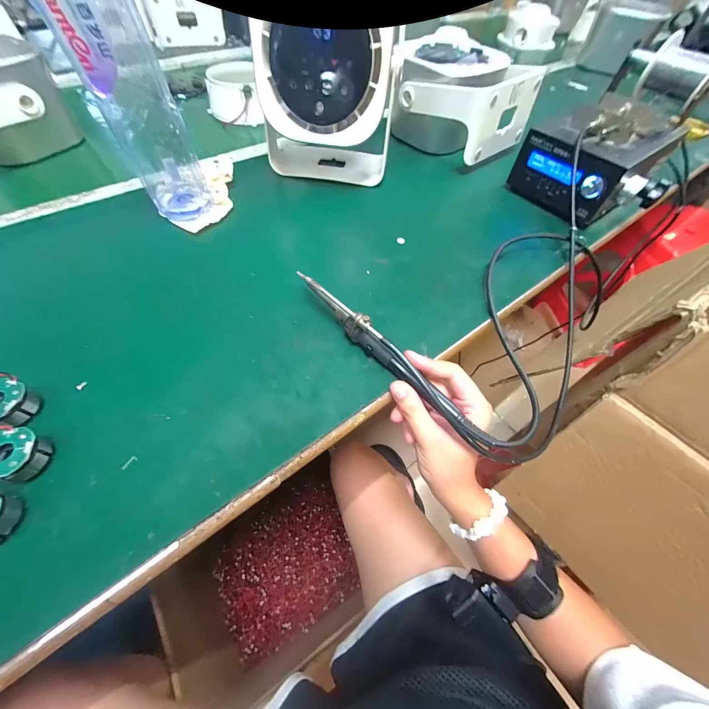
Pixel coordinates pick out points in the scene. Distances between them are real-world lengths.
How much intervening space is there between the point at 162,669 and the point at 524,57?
1627 millimetres

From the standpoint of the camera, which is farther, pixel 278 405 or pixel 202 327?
pixel 202 327

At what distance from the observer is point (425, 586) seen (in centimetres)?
34.0

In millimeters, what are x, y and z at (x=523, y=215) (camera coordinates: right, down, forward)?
(217, -178, 396)

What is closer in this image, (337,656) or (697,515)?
(697,515)

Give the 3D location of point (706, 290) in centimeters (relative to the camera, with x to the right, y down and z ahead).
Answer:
(30.4, -5.5, 26.6)

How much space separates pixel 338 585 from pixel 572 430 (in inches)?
24.96

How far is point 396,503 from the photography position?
42.9 cm

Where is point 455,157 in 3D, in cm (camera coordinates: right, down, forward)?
(15.2, -29.6, 46.4)

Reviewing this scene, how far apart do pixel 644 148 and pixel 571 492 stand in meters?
0.399

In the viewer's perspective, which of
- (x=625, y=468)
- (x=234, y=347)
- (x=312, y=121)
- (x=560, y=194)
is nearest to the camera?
(x=234, y=347)

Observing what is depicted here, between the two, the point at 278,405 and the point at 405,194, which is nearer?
the point at 278,405

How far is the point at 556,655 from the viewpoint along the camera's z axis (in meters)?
0.255

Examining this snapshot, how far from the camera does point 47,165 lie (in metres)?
0.456

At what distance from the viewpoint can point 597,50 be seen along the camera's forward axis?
76.7cm

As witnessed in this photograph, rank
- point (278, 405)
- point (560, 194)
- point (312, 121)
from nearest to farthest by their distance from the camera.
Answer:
point (278, 405), point (312, 121), point (560, 194)

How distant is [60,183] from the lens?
476 mm

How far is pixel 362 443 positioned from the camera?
524 millimetres

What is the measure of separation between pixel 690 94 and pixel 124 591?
27.67 inches

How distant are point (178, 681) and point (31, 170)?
78.0 centimetres

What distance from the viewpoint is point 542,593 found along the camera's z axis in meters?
0.245

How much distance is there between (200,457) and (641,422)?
378 millimetres

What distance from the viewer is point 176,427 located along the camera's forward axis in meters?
0.222
